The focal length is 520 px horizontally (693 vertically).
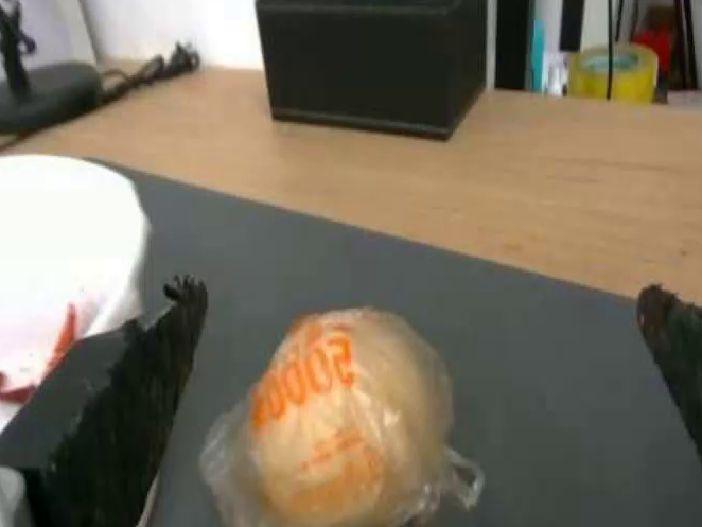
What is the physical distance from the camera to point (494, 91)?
539 mm

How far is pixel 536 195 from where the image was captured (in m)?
0.38

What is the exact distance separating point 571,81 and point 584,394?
616 millimetres

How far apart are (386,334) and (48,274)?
20.2cm

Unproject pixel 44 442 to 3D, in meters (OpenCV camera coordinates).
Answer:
(-0.044, 0.019, 0.074)

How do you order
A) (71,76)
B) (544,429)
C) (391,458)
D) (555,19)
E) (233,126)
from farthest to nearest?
(555,19) → (71,76) → (233,126) → (544,429) → (391,458)

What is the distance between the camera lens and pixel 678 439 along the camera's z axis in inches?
8.64

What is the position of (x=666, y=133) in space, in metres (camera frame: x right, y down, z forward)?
(0.270, -0.084, 0.425)

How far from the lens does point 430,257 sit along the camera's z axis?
34.2 cm

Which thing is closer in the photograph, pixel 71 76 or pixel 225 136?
pixel 225 136

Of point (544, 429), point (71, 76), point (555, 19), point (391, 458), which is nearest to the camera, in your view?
point (391, 458)

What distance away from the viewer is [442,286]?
0.32 meters

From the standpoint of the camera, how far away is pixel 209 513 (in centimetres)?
23.1

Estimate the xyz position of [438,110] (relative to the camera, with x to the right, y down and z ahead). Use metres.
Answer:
(0.080, -0.103, 0.465)

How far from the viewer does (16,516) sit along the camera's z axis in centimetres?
6.6

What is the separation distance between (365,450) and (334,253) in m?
0.19

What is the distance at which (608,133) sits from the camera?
0.44m

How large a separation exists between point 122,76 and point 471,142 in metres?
0.52

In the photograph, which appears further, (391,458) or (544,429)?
(544,429)

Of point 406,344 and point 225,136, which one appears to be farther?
point 225,136

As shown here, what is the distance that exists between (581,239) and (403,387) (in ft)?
0.66

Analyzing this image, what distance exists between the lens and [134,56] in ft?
2.63
